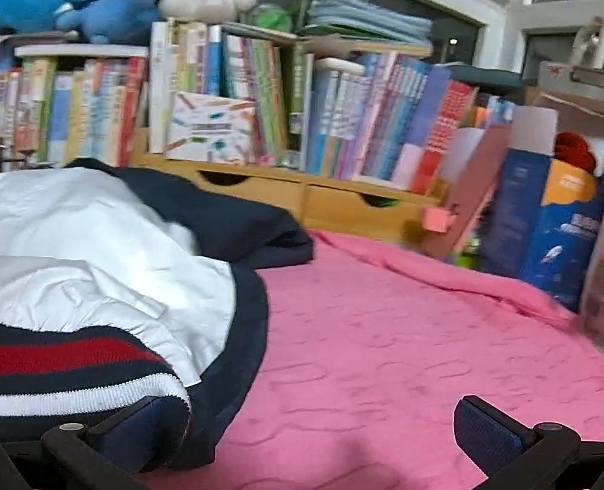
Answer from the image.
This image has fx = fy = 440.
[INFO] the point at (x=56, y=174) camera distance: 401mm
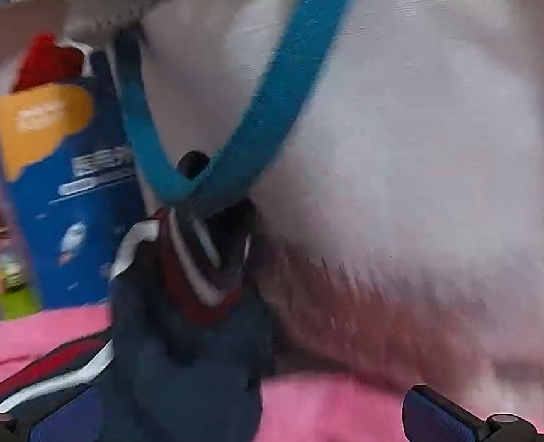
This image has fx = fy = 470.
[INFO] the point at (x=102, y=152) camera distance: 309mm
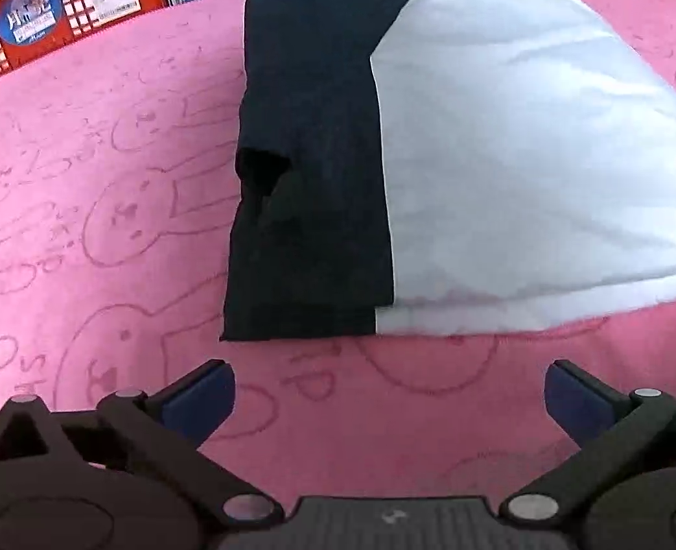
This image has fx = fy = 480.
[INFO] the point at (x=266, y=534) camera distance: 59mm
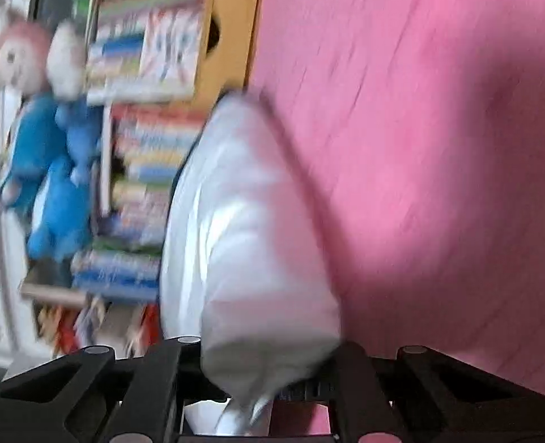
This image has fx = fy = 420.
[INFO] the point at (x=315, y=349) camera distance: 92mm
